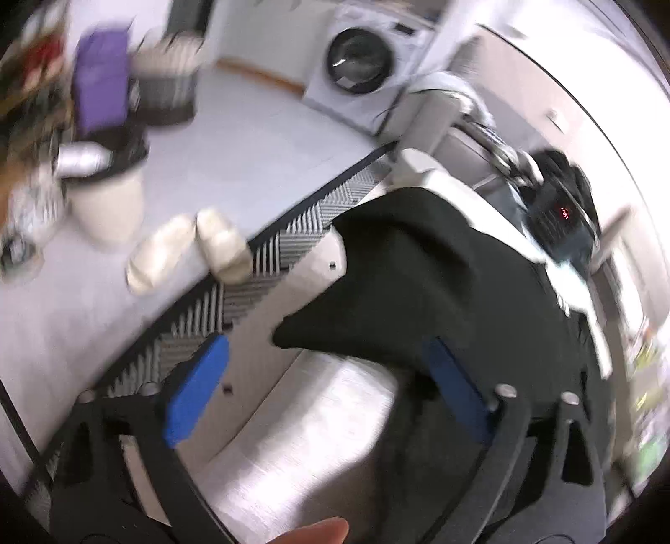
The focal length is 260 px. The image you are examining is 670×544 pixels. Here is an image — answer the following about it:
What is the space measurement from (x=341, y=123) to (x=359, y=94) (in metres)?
0.252

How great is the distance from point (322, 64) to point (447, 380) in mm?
2047

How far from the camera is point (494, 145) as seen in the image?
120.3cm

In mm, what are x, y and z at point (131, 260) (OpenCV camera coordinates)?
(-545, -10, 564)

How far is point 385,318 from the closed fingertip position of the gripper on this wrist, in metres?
0.055

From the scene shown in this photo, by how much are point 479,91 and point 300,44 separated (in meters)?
1.509

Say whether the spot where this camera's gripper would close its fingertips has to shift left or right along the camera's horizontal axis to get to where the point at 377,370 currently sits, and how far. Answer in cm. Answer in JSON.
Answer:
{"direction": "right", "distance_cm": 3.1}

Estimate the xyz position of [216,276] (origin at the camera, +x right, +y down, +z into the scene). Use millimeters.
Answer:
(-306, 32, 660)

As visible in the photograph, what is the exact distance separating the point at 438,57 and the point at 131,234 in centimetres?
190.7

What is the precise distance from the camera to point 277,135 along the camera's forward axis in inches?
50.00

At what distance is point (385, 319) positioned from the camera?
16.9cm

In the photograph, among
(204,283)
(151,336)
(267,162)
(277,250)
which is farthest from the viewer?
(267,162)

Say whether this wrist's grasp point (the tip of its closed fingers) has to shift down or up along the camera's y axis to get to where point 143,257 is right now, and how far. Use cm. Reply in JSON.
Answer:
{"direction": "up", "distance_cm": 5.5}

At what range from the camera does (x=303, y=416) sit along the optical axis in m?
0.118

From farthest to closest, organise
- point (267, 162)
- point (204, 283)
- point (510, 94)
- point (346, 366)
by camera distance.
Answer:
point (510, 94), point (267, 162), point (204, 283), point (346, 366)

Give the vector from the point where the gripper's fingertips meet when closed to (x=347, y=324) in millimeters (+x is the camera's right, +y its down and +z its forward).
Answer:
(12, 3, 30)

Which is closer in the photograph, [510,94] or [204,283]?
[204,283]

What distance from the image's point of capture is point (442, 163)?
1.325 meters

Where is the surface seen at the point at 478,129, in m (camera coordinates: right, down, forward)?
(0.930, -0.837, 1.234)

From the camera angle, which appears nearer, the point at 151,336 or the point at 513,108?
the point at 151,336

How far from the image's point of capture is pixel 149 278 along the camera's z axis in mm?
576

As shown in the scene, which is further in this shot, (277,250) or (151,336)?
(277,250)

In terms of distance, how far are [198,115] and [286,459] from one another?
1.612 metres

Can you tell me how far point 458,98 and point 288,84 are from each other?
1430 millimetres

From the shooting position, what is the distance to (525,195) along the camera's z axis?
1007 mm

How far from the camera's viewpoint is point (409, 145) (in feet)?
4.508

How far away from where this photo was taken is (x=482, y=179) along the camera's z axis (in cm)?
122.5
